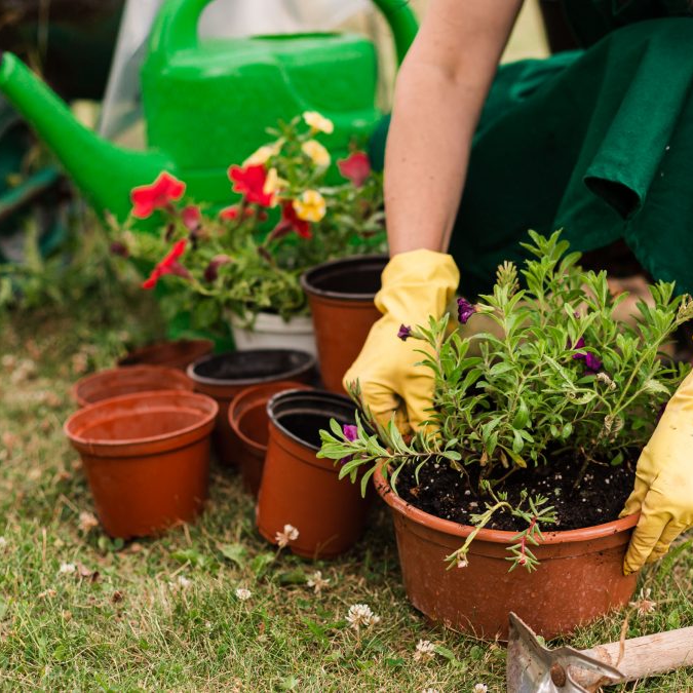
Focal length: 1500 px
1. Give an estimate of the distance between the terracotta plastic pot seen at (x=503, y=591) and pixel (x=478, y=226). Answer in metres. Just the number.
0.52
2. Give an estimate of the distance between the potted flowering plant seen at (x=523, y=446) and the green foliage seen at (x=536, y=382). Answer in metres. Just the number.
0.08
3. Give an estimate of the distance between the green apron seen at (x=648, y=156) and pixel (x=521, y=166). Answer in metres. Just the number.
0.29
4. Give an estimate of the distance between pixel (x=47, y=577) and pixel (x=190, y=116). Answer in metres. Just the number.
0.59
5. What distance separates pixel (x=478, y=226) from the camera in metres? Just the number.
1.67
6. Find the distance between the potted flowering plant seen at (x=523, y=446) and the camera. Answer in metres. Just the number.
1.25
